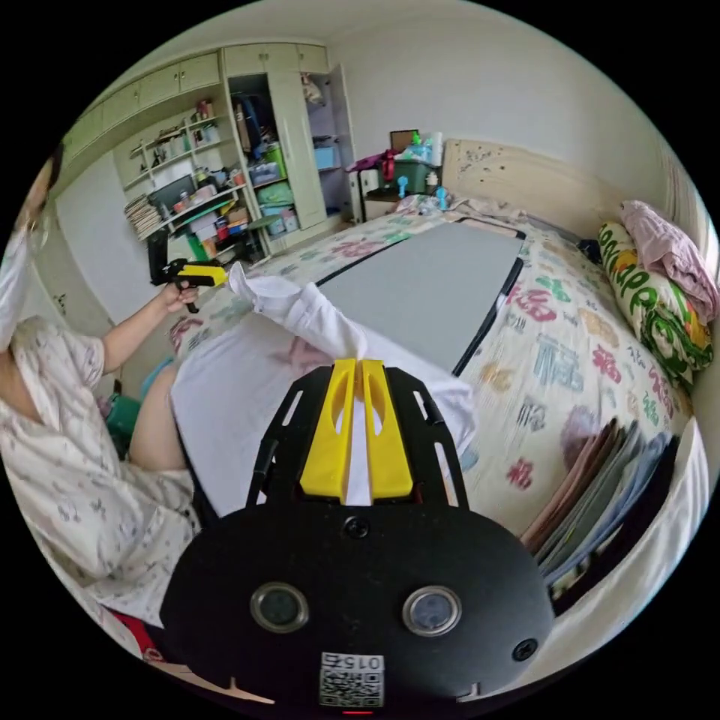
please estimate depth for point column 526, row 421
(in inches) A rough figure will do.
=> The camera is 13 inches from point column 526, row 421.
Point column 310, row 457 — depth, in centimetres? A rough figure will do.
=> Somewhere near 7 centimetres.
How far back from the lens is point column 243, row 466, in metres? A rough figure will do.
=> I'd estimate 0.33 metres.
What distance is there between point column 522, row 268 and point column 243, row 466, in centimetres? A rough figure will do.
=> I'd say 118 centimetres.
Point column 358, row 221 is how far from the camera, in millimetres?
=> About 2280 millimetres.
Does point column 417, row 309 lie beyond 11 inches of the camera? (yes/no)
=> yes
